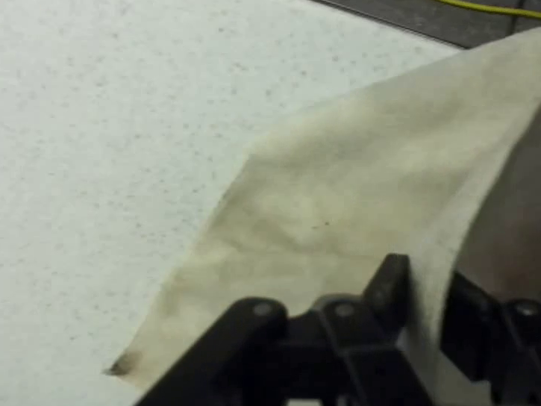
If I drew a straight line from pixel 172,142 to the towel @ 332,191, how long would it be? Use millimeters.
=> ~88 mm
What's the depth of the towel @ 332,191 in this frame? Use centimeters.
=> ~25.3 cm
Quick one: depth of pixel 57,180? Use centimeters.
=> ~31.2 cm
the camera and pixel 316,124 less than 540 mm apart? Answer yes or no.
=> yes
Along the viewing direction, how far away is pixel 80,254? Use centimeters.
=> ~31.9 cm
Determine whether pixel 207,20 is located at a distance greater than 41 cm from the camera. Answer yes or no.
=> no
